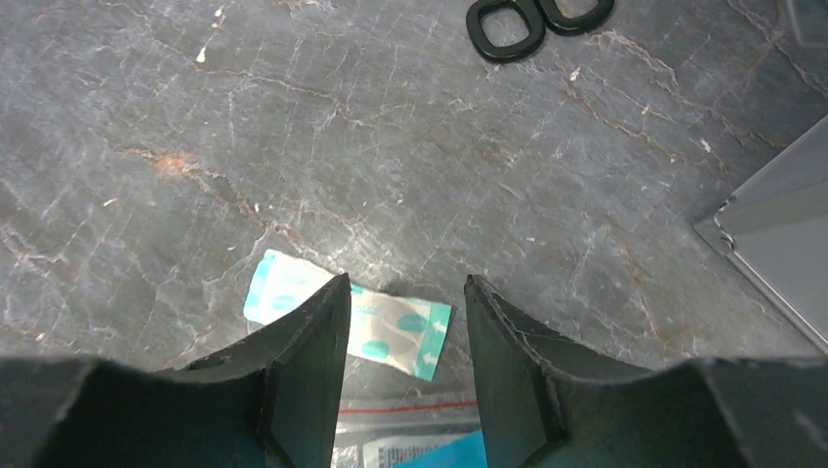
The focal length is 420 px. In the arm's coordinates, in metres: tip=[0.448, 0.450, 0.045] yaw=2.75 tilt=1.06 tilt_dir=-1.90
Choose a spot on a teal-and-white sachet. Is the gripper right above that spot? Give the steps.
Teal-and-white sachet: pixel (397, 324)
Where the gripper would land: (416, 286)
Gap right in the image ≈ -0.008 m
Gap up in the image ≈ -0.015 m
Image right, in the arm's axes = (cos(yaw), sin(yaw)) = (cos(2.75), sin(2.75)) = (-0.924, 0.382)
Image up, in the arm's axes = (-sin(yaw), cos(yaw)) = (-0.382, -0.924)
Move = gap right · image right + gap up · image up = -0.008 · (-0.924, 0.382) + (-0.015) · (-0.382, -0.924) = (0.013, 0.011) m
Target = tip + move = (0.448, 0.450) + (0.013, 0.011) = (0.461, 0.461) m
Length of the move = √(0.013² + 0.011²) = 0.017 m
Lined up (within 0.02 m)? 0.017 < 0.02, so yes
